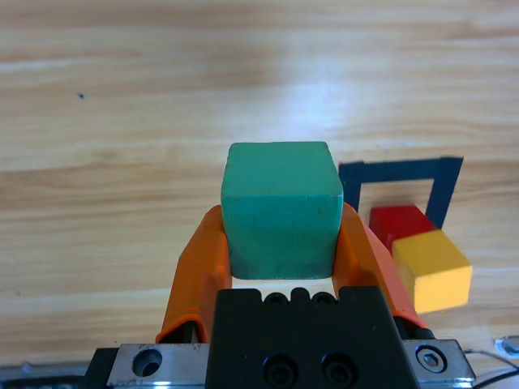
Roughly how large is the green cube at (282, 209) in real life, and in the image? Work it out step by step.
Physical size ≈ 5.3 cm
Edge pixels: (282, 142), (282, 278)
Size in the image = 278 - 142 = 136 px
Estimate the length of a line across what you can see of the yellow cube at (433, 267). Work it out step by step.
Physical size ≈ 5.5 cm
Edge pixels: (424, 233), (444, 308)
Size in the image = √((444 - 424)² + (308 - 233)²) = 78 px
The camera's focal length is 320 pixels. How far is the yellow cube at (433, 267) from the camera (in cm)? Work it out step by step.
Depth = focal length × physical size / size in the image = 320 × 5.5 / 78 = 22.6 cm
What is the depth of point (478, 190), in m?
0.274
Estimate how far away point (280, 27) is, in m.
0.206
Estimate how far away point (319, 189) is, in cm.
10.4
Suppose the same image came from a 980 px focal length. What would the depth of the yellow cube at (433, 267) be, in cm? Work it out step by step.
Depth = focal length × physical size / size in the image = 980 × 5.5 / 78 = 69.1 cm
